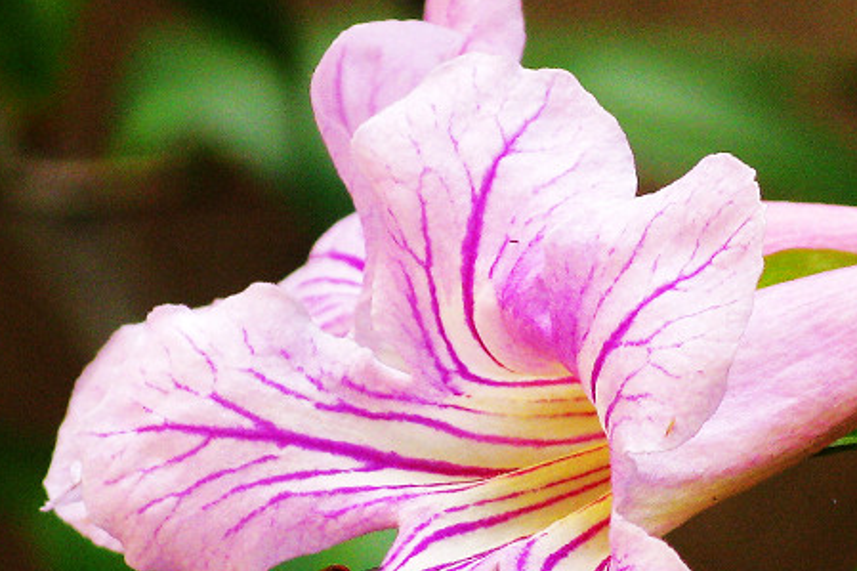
Do you know how wide the purple veined petal at pixel (x=273, y=438) is, in centimeters? Reply in plain English.

2.2 cm wide.

Estimate the physical length of the purple veined petal at pixel (x=273, y=438) from the picture. (in centimeters) Reply in plain English.

It measures roughly 4.3 cm.

